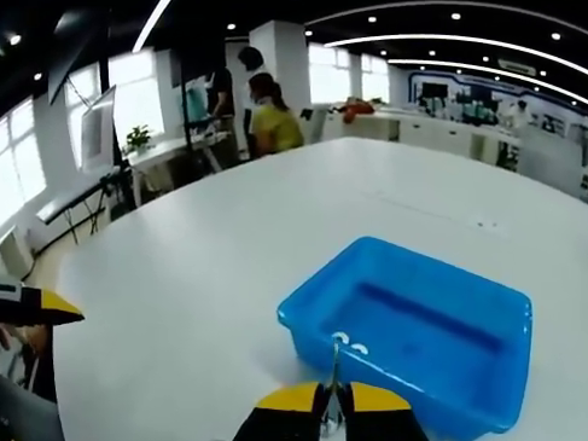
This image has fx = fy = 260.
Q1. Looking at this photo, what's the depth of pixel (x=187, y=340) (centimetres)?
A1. About 20.6 centimetres.

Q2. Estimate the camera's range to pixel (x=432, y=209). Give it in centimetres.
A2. About 39.1 centimetres.

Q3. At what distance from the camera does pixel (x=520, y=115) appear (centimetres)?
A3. About 308.4 centimetres.

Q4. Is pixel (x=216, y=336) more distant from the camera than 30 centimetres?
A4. No.

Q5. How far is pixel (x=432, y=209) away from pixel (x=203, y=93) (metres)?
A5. About 1.702 metres.

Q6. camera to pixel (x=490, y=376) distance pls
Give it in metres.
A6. About 0.124 metres.

